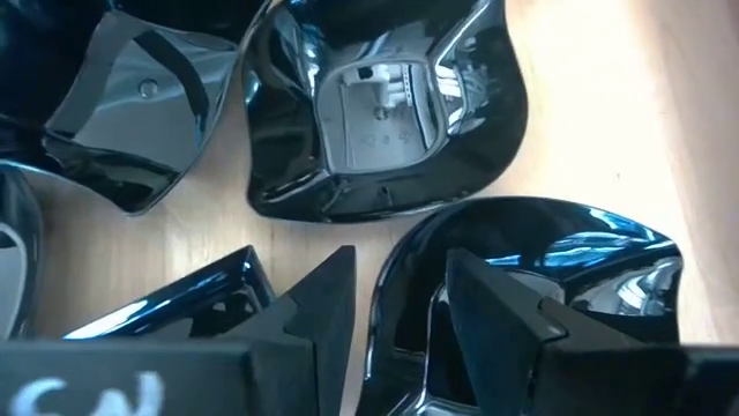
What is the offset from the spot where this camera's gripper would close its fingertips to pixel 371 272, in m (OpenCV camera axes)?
(-0.009, 0.004, 0.016)

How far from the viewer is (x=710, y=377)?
3.4cm

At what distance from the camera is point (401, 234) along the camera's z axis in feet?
0.42

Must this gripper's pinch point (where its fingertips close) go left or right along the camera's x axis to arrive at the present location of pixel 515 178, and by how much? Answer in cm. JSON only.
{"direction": "right", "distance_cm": 4.4}

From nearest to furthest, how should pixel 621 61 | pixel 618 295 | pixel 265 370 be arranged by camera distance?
pixel 265 370 → pixel 618 295 → pixel 621 61

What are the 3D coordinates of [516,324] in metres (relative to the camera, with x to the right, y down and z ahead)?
(0.027, 0.022, 0.068)

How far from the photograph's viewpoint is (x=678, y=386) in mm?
37

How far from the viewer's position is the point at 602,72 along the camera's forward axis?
5.96 inches

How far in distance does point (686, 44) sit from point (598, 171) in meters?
0.07

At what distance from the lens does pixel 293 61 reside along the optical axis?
0.12 metres

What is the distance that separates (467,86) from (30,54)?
0.14 m

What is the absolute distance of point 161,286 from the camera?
4.74 inches

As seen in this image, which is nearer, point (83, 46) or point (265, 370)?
point (265, 370)

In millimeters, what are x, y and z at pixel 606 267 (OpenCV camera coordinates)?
(71, 18, 111)

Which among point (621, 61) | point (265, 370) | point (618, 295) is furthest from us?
point (621, 61)

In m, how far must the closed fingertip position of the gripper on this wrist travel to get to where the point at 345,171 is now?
0.04

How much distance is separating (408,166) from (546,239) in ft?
0.16

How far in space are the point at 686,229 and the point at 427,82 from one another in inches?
4.39

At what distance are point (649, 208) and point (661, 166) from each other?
0.060 feet

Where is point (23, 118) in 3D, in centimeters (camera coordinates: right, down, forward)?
(-10.9, -2.7, 11.7)

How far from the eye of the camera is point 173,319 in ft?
0.36

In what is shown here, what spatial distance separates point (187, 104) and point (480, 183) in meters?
0.10

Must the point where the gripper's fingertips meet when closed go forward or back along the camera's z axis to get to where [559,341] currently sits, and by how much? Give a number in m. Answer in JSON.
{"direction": "back", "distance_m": 0.050}

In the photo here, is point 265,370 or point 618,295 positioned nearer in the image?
point 265,370

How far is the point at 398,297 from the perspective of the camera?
0.11m

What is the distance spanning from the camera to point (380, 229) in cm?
12.8

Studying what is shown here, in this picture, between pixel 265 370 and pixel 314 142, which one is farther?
pixel 314 142
